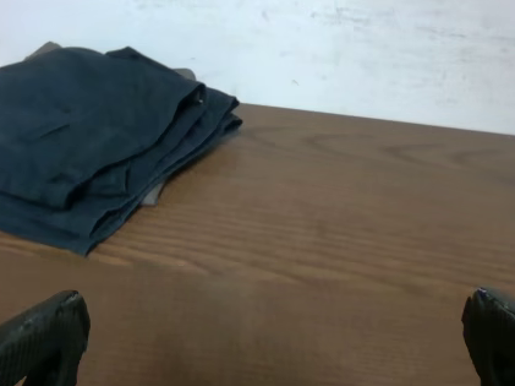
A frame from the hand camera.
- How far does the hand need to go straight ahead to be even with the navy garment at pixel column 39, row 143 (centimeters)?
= 27.6
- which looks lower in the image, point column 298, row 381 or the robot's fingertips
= point column 298, row 381
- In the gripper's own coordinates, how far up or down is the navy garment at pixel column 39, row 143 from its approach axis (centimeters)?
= 7.0 down
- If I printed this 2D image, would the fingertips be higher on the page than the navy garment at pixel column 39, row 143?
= no
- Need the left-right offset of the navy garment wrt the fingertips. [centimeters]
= 22.6 left
